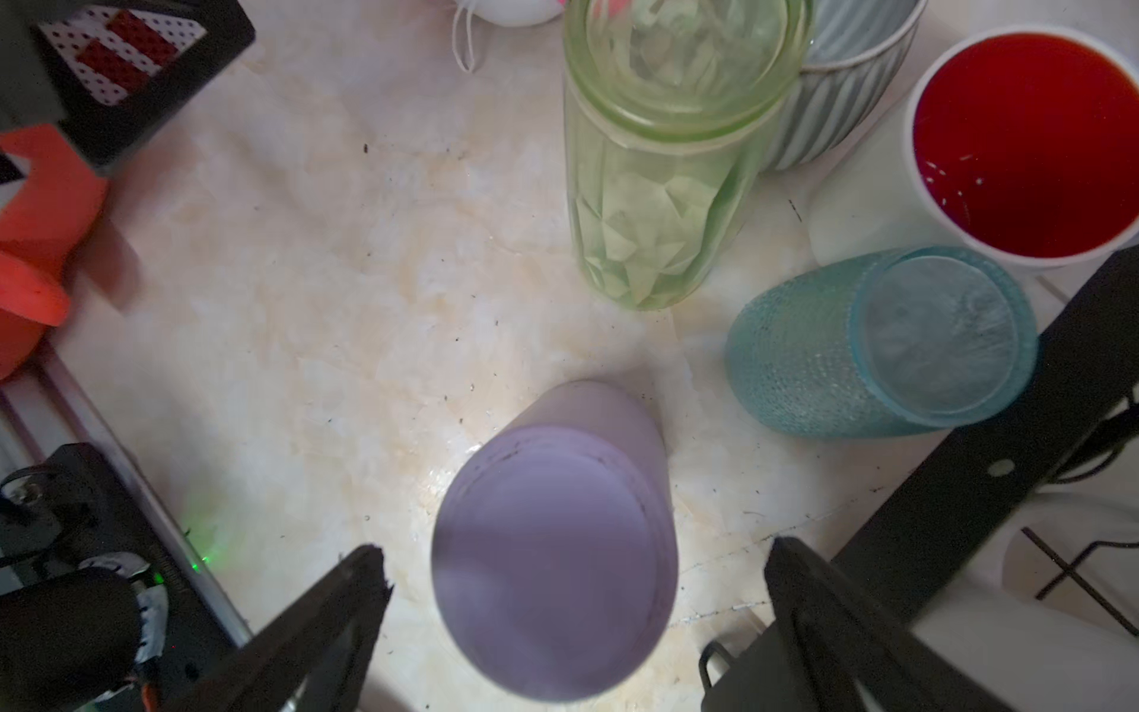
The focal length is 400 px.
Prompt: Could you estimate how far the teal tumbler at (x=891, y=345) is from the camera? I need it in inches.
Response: 4.9 in

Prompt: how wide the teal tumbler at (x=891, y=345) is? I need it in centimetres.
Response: 5.8 cm

